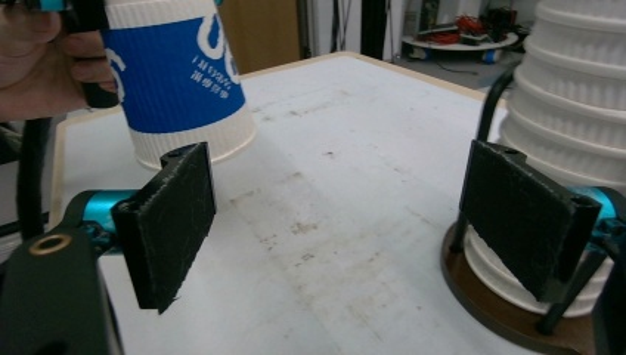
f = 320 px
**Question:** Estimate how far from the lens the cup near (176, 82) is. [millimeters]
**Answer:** 162

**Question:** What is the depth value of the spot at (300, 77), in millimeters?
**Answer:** 572

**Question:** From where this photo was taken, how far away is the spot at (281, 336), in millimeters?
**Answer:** 190

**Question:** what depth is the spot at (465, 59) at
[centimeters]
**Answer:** 283.3

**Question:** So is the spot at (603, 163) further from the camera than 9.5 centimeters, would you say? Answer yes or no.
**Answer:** yes

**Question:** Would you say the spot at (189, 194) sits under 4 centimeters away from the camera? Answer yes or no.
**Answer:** no

